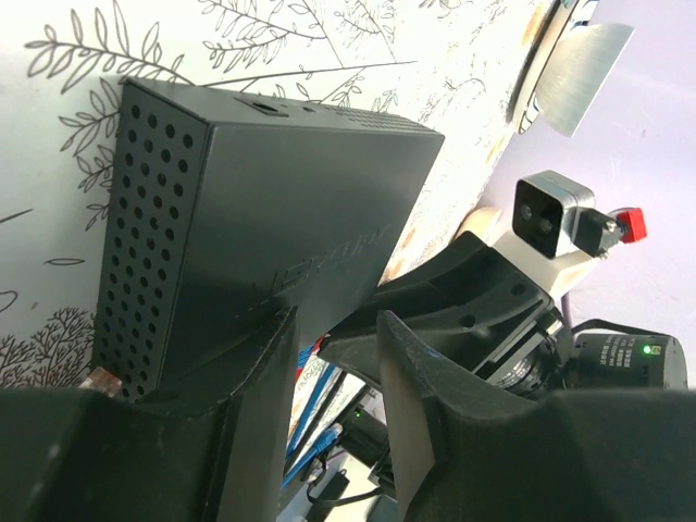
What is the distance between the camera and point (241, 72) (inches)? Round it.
I'd say 4 in.
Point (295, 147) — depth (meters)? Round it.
0.10 m or so.
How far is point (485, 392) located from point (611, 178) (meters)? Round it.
I'd say 0.66 m.
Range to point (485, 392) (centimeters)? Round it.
Roughly 8 cm from the viewpoint.
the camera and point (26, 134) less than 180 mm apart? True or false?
true
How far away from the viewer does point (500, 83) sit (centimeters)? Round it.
It's 38 cm away.
